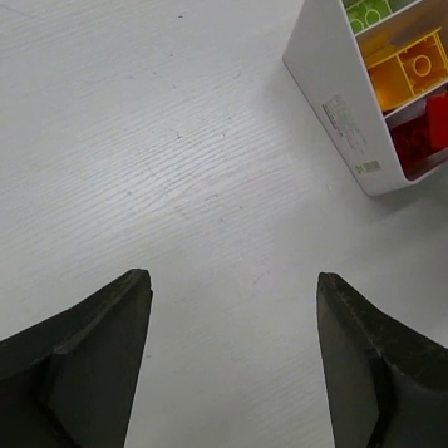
L/R offset to the green lego at [374, 9] ... 98 mm to the right
range to the green lego at [374, 9] ... 368 mm
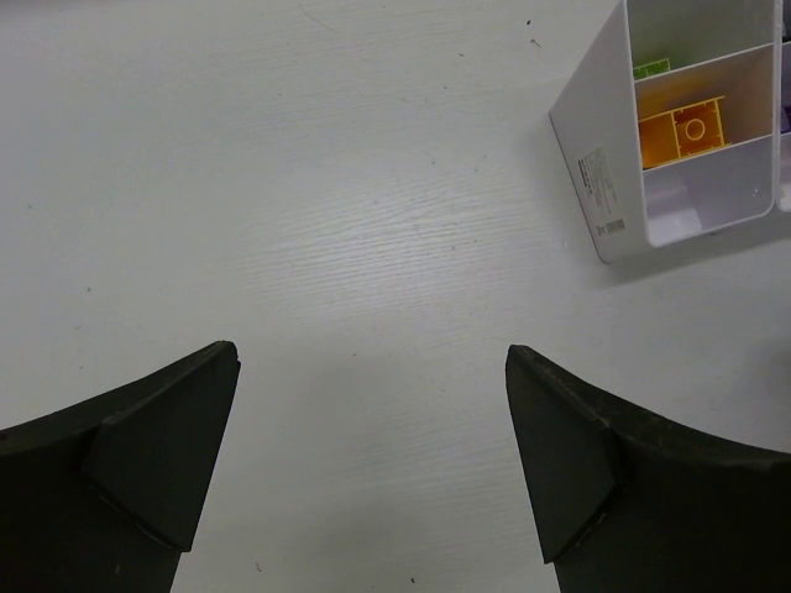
L/R offset to the label ... 160 mm to the right
range to the label ... 357 mm
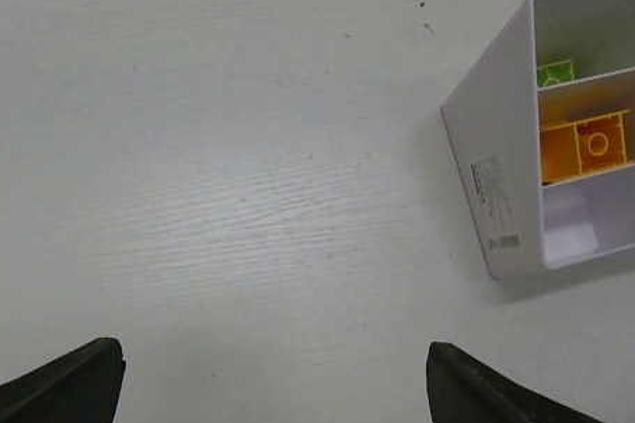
L/R offset to the label ... 137 mm to the right
range to the label ... 366 mm
